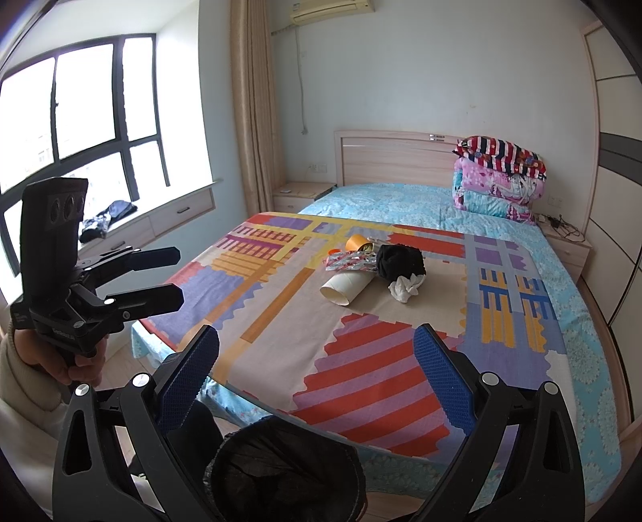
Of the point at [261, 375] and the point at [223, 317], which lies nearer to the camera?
point at [261, 375]
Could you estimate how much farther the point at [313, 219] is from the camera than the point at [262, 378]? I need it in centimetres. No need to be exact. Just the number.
39
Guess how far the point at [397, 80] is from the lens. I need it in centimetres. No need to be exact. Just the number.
151
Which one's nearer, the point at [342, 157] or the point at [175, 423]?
point at [175, 423]
